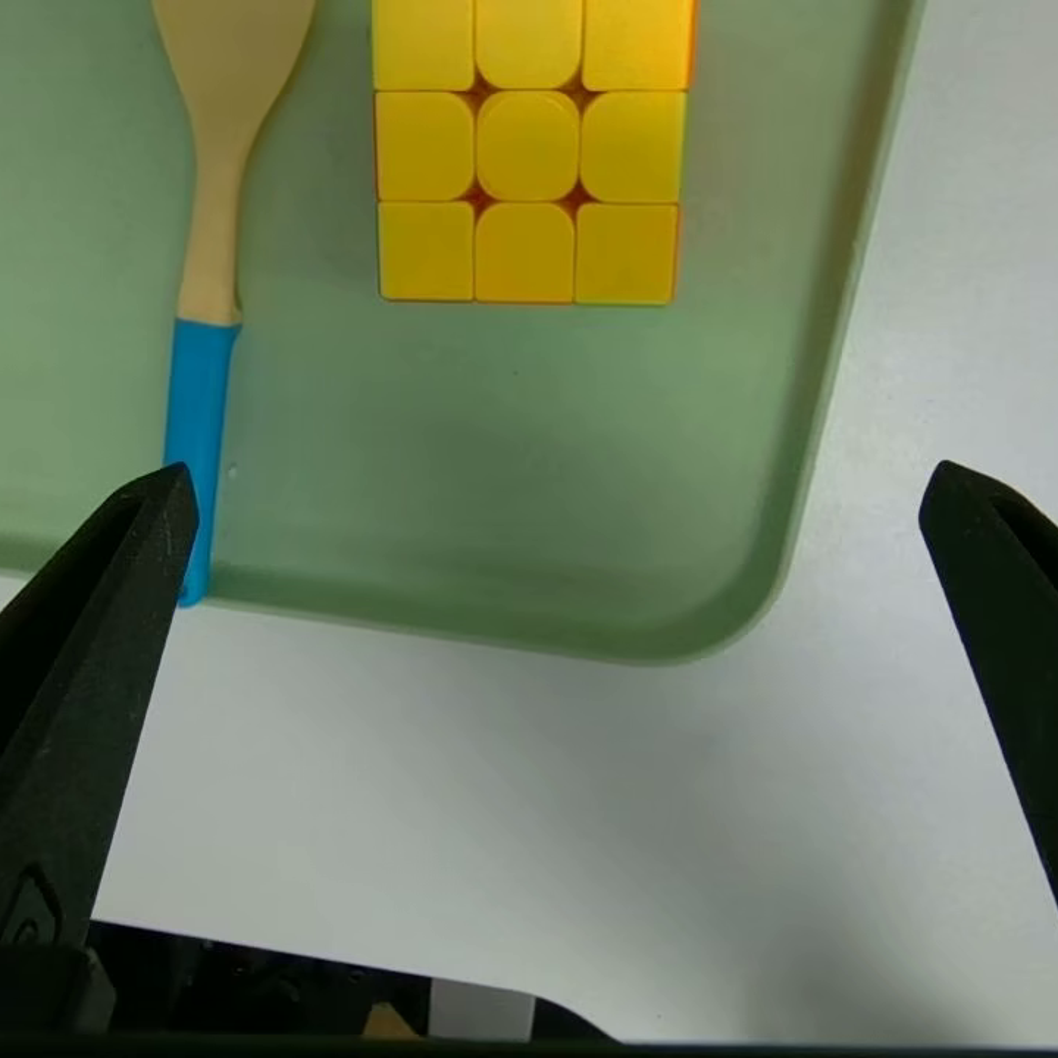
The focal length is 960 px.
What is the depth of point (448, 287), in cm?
18.0
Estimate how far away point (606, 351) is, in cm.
23.6
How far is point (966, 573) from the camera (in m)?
0.105
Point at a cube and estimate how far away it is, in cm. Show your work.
Location: (528, 146)
Opposite edges: (527, 91), (527, 200)
Size in the image = 200 − 91 = 109 px
Actual size ≈ 1.8 cm
Depth = focal length × actual size / size in the image = 960 × 1.8 / 109 = 15.9 cm
